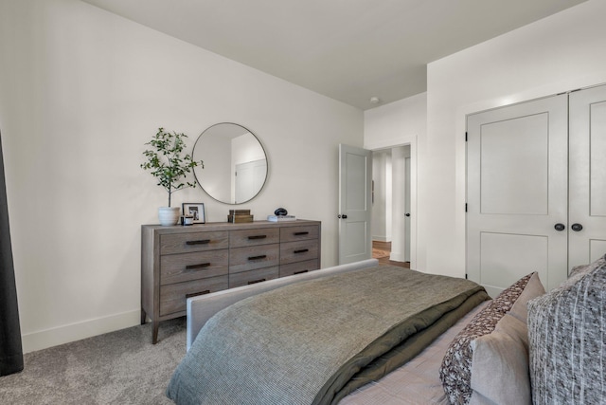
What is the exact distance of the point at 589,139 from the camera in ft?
7.22

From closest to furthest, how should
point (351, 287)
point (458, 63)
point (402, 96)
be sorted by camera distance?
point (351, 287) → point (458, 63) → point (402, 96)

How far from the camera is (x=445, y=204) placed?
308cm

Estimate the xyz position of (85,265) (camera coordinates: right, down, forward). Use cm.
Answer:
(-178, 51, 228)

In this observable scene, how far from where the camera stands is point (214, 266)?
2.45 metres

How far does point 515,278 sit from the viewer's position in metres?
2.58

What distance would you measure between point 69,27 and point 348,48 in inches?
96.4

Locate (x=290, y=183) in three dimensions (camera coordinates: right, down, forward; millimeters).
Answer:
(-172, -255, 3754)

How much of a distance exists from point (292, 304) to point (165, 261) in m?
1.41

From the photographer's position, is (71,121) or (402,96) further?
(402,96)

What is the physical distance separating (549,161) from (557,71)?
76 cm

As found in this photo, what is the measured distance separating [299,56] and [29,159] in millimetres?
2571

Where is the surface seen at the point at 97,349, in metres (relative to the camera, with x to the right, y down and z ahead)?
(-1.53, 1.09, 2.07)

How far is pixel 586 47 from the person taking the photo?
2.25 meters

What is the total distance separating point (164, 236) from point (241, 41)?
2.03 metres

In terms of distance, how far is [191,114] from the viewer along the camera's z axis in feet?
9.40

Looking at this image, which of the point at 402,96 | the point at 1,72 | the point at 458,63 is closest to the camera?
the point at 1,72

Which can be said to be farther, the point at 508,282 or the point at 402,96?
the point at 402,96

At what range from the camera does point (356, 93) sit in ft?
13.3

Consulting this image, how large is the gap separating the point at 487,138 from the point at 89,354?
3.85m

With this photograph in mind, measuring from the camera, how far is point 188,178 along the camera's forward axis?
2836mm

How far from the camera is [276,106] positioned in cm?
360

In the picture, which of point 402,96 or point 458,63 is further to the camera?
point 402,96
